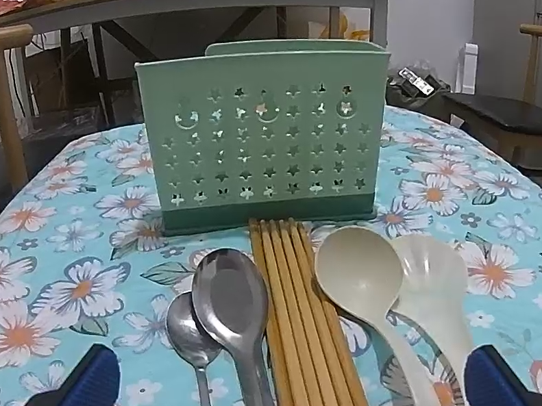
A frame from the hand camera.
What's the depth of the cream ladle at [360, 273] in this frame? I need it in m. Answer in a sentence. Along the camera's viewing axis, the cream ladle at [360, 273] is 0.248 m out.
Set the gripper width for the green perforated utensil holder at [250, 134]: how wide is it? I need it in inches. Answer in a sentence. The green perforated utensil holder at [250, 134] is approximately 6.7 in in width.
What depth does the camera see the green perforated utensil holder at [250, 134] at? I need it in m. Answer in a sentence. Along the camera's viewing axis, the green perforated utensil holder at [250, 134] is 0.292 m out.
